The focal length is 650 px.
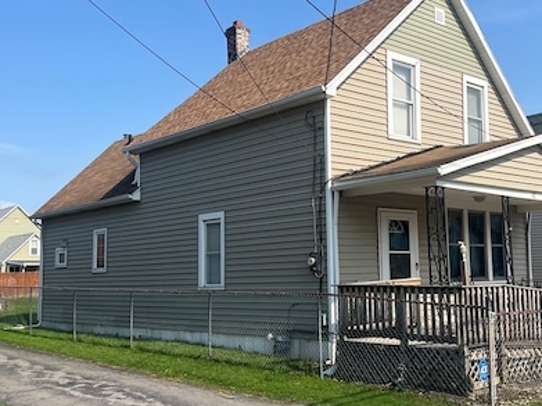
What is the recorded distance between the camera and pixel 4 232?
66.4 m

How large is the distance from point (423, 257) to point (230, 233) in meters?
4.24

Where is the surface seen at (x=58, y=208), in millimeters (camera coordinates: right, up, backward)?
(-6682, -174, -21128)

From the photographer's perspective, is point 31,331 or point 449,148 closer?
point 449,148

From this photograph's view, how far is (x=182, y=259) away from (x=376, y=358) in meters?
6.96

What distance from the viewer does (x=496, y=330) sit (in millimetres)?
9121

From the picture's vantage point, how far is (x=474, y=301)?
30.1 feet

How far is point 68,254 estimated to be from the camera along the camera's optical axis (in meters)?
20.9

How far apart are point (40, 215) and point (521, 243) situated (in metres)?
15.3

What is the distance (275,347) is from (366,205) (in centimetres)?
334

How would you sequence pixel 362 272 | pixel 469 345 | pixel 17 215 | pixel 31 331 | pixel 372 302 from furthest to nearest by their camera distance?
1. pixel 17 215
2. pixel 31 331
3. pixel 362 272
4. pixel 372 302
5. pixel 469 345

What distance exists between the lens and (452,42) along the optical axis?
49.9ft

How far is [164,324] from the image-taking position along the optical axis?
16.3 meters

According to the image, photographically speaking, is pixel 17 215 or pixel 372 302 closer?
pixel 372 302

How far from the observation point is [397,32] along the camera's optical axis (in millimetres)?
13860

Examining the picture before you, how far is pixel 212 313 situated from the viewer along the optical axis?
1459 cm

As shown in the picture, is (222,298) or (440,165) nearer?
(440,165)

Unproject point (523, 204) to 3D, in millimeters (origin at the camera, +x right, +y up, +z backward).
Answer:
(6314, -33, -15739)

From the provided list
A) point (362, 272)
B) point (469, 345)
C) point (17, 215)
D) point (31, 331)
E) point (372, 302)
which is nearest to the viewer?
point (469, 345)

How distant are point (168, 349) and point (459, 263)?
267 inches

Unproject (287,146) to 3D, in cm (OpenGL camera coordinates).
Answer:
(34, 115, -1308)

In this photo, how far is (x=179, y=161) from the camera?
16132 mm

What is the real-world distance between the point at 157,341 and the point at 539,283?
9759 millimetres
